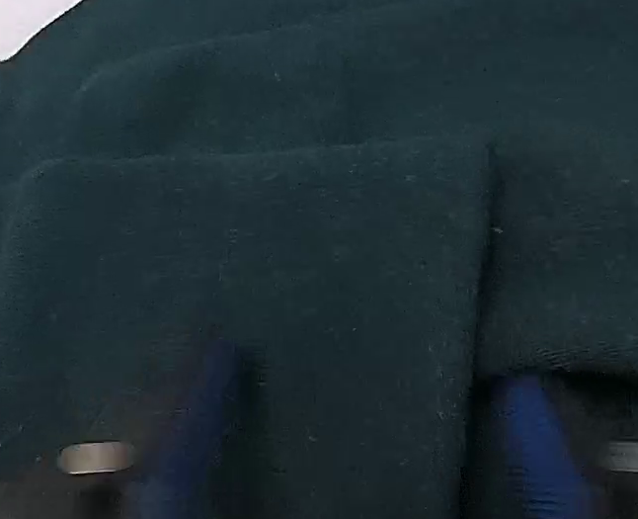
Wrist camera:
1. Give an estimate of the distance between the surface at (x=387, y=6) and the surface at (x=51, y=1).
23.0 cm
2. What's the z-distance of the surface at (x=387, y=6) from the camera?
17.7 cm
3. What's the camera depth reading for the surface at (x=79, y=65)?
24.2 cm
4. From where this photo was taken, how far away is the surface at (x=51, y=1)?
30.7 cm
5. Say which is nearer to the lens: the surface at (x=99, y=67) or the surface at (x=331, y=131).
the surface at (x=331, y=131)
